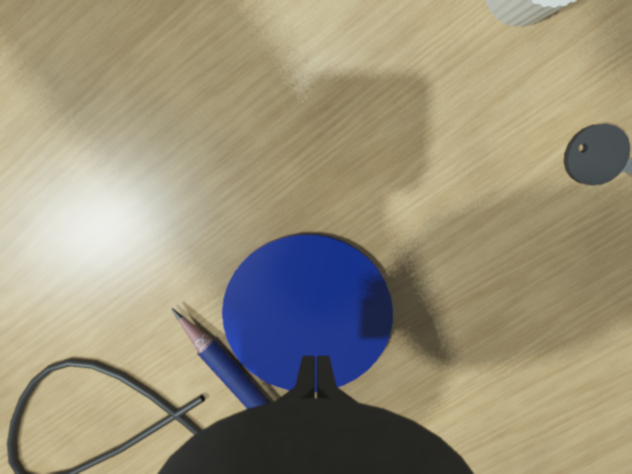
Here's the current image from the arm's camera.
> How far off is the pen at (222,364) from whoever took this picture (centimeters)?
The camera is separated from the pen at (222,364) by 18.4 centimeters.
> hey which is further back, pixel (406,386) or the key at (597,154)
Of the two, pixel (406,386) and the key at (597,154), the farther is pixel (406,386).
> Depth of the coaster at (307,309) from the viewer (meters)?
The distance between the lens and the coaster at (307,309) is 0.183 meters.
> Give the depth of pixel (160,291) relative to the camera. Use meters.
Measured from the camera, pixel (160,291) is 0.186 meters away.
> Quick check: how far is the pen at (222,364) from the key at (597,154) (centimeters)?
The pen at (222,364) and the key at (597,154) sit about 20.0 centimeters from each other.
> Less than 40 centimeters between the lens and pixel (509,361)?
yes
